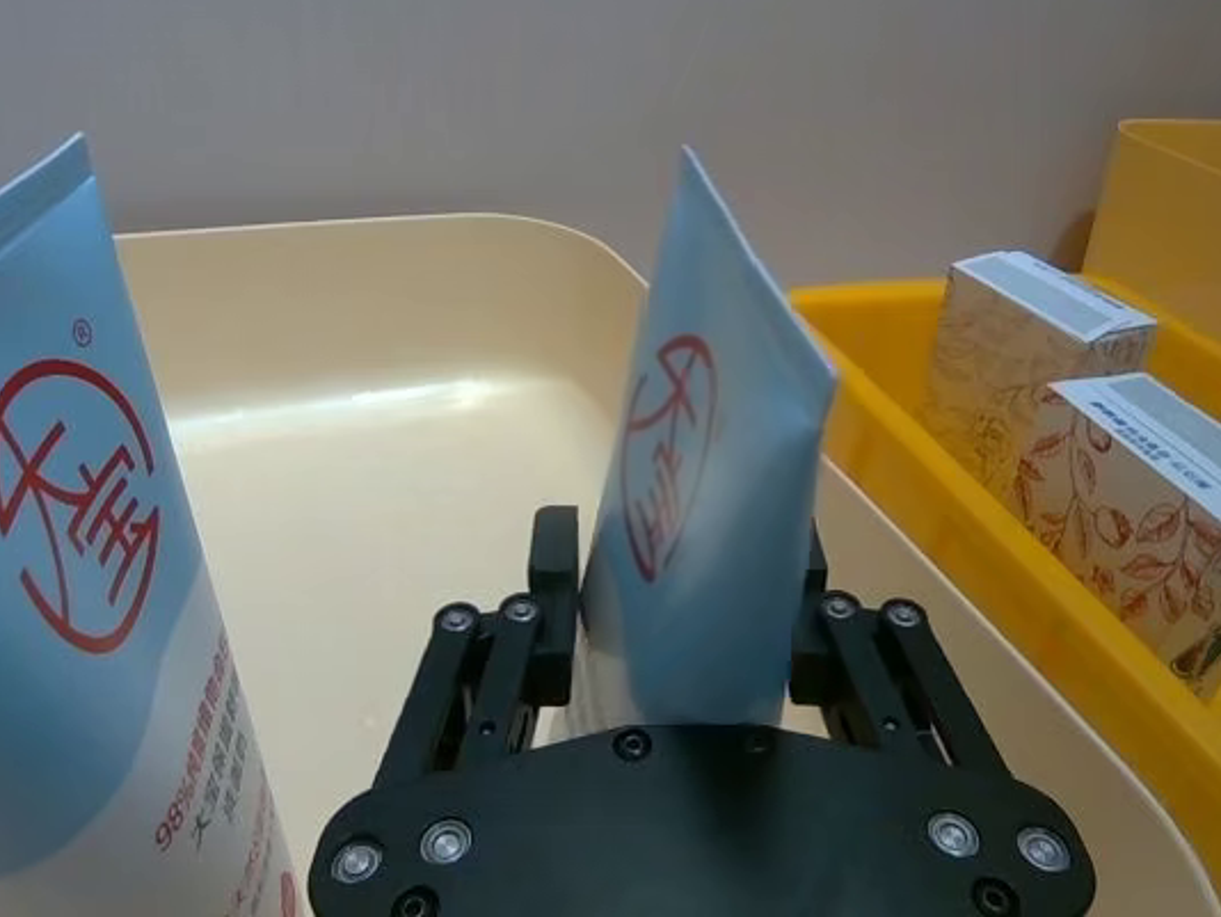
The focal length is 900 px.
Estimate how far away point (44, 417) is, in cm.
10.8
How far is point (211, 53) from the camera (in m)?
0.31
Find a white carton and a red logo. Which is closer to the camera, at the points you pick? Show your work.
White carton: pixel (1023, 323), depth ≈ 30.0 cm
Red logo: pixel (67, 476), depth ≈ 11.2 cm
Depths: 11.2 < 30.0
Closer: red logo
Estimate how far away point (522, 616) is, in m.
0.15
